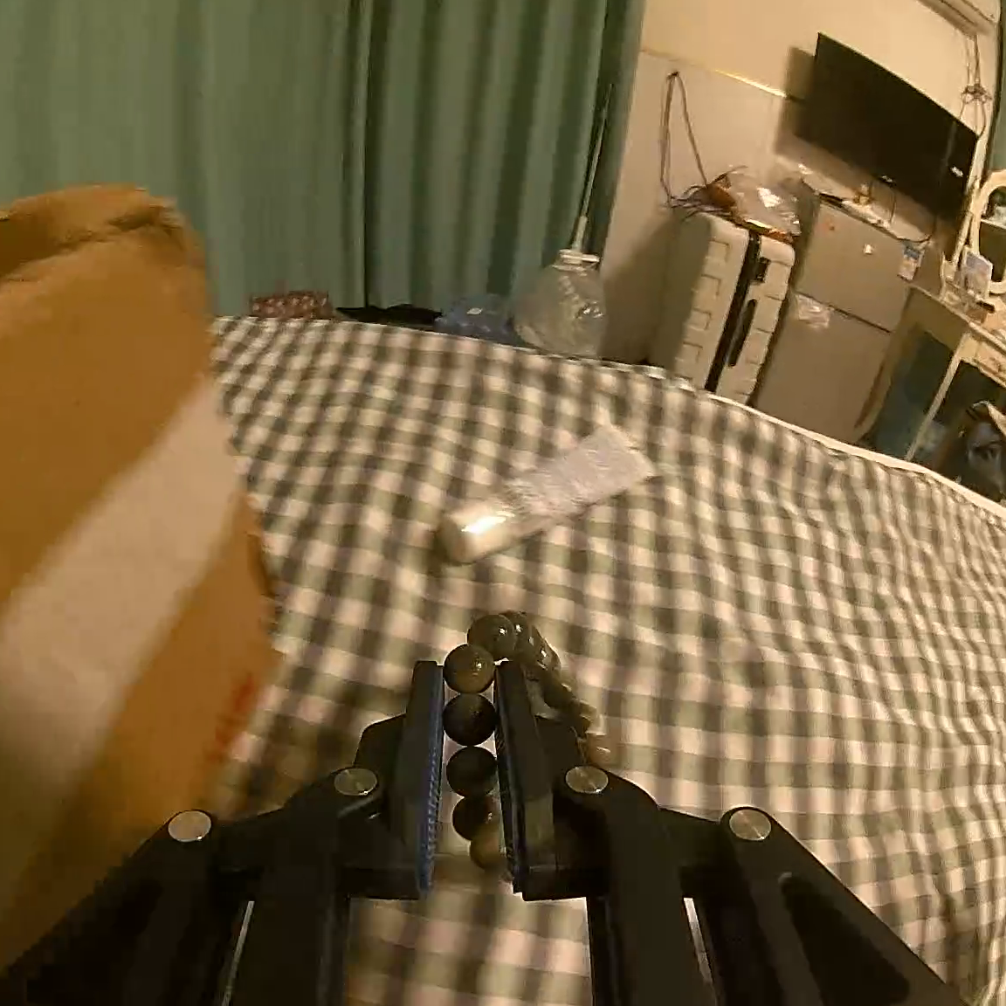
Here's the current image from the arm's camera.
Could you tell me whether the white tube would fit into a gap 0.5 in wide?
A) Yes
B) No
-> B
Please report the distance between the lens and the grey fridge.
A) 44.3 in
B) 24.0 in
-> A
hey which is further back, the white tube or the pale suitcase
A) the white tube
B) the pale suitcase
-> B
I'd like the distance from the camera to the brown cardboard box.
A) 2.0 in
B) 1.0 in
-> A
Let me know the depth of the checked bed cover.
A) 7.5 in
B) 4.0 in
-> A
